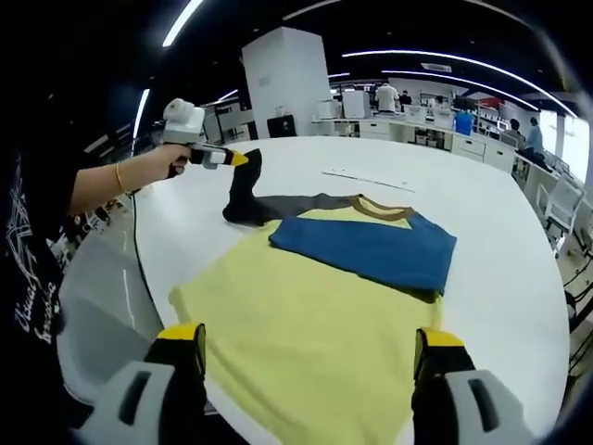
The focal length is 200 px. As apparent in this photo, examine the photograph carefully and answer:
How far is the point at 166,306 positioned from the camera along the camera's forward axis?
26.1cm

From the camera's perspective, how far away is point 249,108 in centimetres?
305.3

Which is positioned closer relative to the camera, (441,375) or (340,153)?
(441,375)

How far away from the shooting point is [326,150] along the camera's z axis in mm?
804

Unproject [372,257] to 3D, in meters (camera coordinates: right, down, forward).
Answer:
(0.101, 0.030, 0.279)

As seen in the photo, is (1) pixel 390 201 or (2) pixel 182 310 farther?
(1) pixel 390 201

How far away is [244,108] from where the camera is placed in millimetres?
3136

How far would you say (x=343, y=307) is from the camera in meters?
0.229

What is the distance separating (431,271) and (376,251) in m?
0.091

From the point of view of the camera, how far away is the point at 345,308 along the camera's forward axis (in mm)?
227

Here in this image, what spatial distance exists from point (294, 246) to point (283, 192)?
9.10 inches

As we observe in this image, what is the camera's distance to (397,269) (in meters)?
0.251

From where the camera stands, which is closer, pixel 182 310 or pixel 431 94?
pixel 182 310

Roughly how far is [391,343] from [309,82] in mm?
3516

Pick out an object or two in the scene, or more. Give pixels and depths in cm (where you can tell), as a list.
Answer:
- yellow shirt (306, 324): 21.8 cm
- brown collar (382, 211): 37.1 cm
- white counter (481, 222)
- dark grey sleeve (248, 190): 40.8 cm

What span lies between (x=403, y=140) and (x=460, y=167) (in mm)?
2393

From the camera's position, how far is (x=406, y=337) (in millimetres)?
178

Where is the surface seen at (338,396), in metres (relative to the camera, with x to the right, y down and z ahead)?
(0.033, 0.158, 0.144)
